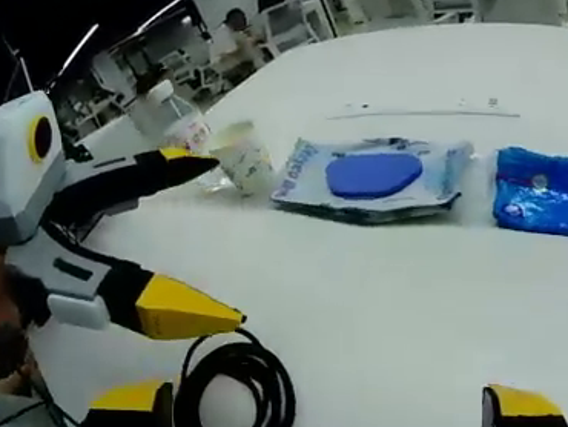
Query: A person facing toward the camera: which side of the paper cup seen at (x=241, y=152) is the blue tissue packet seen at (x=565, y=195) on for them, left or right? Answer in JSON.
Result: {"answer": "left"}
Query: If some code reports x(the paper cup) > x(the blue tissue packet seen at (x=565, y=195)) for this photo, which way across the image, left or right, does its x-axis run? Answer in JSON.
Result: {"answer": "left"}
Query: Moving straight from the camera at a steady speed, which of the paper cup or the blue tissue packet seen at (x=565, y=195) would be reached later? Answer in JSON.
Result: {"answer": "the paper cup"}
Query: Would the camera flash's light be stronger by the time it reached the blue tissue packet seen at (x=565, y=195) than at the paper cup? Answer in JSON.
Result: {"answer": "yes"}
